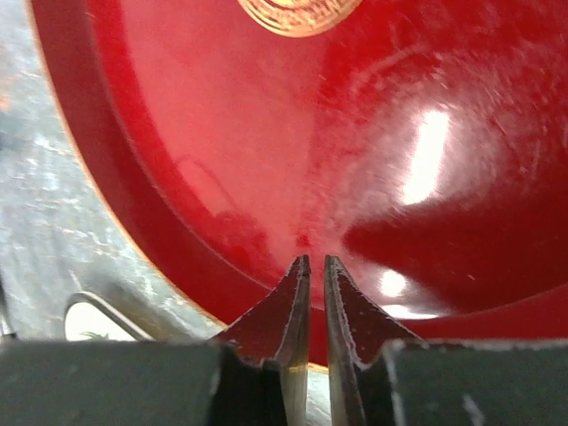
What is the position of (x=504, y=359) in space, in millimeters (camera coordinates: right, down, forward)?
(17, 11, 32)

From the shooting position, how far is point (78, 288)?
13.06 inches

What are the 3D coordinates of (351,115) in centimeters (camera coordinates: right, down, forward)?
(2.4, -3.4, 15.1)

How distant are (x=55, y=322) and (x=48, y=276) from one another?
4.4 centimetres

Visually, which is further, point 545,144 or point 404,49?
point 404,49

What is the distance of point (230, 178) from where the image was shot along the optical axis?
196mm

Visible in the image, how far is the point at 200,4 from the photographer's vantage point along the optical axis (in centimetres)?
18.1

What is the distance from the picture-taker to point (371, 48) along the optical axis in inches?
5.45

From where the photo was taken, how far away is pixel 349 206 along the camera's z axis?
0.159 m

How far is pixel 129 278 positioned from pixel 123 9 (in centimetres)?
15.5

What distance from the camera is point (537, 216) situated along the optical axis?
0.115m

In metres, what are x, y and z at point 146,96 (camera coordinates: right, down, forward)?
(-0.067, -0.058, 0.219)

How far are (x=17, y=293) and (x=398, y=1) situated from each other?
432 millimetres

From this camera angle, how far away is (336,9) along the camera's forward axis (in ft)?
0.465

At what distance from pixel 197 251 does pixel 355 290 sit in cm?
11.8

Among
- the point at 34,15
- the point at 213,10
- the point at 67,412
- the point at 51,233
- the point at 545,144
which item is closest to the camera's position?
the point at 67,412

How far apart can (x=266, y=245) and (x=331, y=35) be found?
90mm

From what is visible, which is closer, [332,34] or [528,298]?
[528,298]

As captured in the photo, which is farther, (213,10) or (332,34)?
(213,10)

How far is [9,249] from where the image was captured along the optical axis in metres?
0.407

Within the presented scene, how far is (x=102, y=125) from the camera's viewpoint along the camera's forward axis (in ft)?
0.740

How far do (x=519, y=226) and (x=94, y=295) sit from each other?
0.942 ft

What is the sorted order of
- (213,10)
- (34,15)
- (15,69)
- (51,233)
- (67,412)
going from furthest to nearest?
(51,233)
(15,69)
(34,15)
(213,10)
(67,412)
